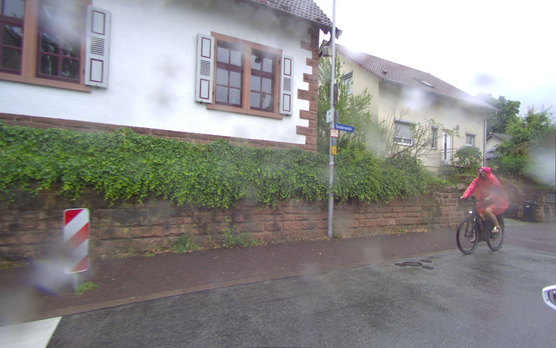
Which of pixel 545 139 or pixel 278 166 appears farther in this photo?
pixel 545 139

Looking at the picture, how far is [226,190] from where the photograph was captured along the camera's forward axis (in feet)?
19.8

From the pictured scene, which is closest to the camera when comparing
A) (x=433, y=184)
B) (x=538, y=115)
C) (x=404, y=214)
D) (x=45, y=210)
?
(x=45, y=210)

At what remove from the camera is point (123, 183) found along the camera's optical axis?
203 inches

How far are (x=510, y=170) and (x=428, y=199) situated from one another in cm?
1372

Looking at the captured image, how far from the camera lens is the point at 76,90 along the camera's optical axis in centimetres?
658

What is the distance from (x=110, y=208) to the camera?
502cm

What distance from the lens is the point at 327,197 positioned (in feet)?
23.1

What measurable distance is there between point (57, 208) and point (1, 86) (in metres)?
3.28

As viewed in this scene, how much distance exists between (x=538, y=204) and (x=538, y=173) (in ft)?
19.3

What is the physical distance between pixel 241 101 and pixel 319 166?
3.06 metres

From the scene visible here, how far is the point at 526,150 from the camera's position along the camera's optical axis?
1780 cm

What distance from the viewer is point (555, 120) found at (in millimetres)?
21600

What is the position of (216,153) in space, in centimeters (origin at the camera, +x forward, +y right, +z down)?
(601, -133, -45)

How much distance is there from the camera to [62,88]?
6.46 m

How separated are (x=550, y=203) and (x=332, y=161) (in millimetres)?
12959

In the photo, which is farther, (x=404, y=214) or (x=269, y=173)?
(x=404, y=214)

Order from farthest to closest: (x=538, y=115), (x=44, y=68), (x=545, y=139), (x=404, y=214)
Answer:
(x=538, y=115) → (x=545, y=139) → (x=404, y=214) → (x=44, y=68)

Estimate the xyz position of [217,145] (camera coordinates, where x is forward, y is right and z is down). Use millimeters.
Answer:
(6122, -1356, -632)

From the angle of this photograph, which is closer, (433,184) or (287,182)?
(287,182)

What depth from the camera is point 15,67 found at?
612 centimetres

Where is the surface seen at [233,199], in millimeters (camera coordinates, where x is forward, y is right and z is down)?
(6127, -996, 490)

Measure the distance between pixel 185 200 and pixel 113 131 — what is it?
1784 mm
